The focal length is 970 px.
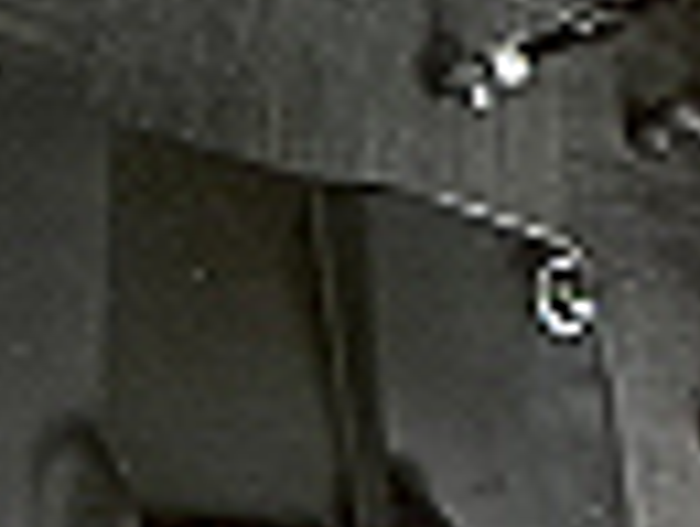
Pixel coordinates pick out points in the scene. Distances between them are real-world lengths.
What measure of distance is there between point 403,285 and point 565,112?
662 mm

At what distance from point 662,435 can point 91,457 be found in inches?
37.31

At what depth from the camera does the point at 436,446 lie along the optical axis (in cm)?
63.3

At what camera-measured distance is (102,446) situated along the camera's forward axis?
481 millimetres

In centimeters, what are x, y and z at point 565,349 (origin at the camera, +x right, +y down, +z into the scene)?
(15.2, 6.2, 74.2)

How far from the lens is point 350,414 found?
619mm

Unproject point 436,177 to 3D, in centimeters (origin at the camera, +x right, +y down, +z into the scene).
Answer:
(9.1, -9.6, 109.6)

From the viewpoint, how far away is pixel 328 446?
611 mm

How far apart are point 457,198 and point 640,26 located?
0.443 metres

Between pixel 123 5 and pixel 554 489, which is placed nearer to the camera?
pixel 554 489

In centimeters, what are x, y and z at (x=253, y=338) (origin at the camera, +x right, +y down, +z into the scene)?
(-6.1, 4.7, 60.5)

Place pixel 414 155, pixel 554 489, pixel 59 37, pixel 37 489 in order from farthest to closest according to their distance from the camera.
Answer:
1. pixel 414 155
2. pixel 59 37
3. pixel 554 489
4. pixel 37 489

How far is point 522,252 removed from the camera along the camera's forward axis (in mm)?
742

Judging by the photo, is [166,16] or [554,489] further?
[166,16]

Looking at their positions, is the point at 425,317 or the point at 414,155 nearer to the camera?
the point at 425,317

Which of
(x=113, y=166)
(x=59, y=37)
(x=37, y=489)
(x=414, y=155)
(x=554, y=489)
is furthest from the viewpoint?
(x=414, y=155)

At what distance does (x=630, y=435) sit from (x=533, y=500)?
598 mm

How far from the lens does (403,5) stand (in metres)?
1.102

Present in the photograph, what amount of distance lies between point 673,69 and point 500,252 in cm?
78.9

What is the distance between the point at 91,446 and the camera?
478 mm

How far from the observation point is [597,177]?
1263mm

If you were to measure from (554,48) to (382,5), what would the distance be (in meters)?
0.190

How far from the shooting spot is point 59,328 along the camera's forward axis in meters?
0.485
